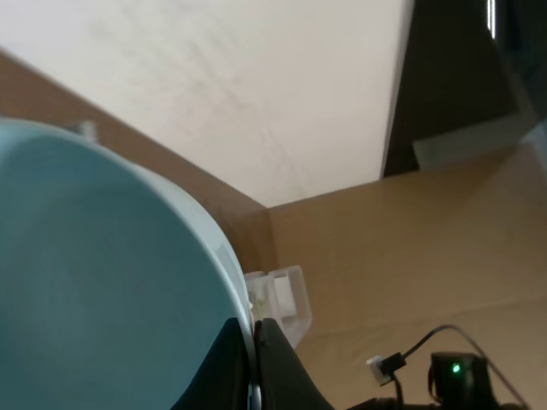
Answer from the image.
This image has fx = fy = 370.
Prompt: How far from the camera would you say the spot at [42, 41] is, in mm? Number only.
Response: 308

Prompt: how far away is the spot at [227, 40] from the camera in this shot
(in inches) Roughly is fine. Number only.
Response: 15

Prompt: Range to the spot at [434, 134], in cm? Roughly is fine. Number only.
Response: 104

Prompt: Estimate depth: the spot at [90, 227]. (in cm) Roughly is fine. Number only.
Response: 12

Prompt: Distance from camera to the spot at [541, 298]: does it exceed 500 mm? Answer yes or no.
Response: Yes

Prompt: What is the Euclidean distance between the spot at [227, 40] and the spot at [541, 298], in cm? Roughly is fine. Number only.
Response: 104

